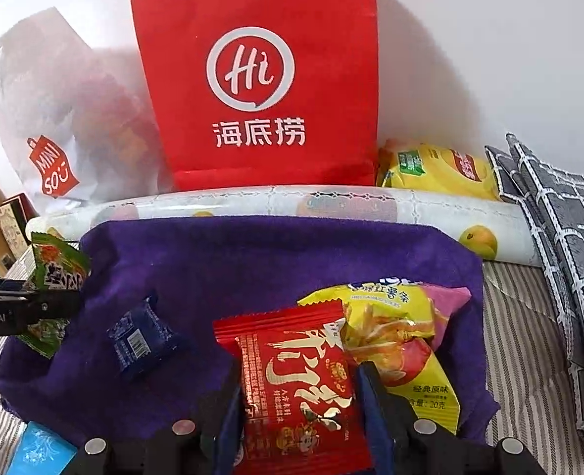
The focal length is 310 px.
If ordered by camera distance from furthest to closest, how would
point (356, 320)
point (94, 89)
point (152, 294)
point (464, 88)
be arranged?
point (464, 88) → point (94, 89) → point (152, 294) → point (356, 320)

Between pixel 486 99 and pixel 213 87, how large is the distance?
0.314 m

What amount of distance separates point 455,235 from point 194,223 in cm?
22.7

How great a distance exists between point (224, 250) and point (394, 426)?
21.9 cm

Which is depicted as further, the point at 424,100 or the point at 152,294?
the point at 424,100

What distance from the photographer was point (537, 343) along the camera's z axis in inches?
6.59

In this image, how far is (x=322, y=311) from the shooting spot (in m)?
0.120

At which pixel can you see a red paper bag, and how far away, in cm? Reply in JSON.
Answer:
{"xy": [267, 72], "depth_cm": 24.2}

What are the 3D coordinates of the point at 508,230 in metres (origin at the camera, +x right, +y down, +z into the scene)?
(0.191, -0.015, 0.223)

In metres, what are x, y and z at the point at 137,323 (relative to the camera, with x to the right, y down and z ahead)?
(-0.109, 0.056, 0.189)

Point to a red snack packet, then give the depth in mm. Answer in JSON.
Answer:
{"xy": [300, 394], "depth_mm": 94}

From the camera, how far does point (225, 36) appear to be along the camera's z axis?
0.744 feet

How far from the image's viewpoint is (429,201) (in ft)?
0.803

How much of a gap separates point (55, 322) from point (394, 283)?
0.699 ft

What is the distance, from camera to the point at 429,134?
1.148ft

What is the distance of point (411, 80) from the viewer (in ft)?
1.031

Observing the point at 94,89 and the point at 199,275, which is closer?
the point at 199,275

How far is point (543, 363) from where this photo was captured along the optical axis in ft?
0.502

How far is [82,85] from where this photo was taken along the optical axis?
0.259m
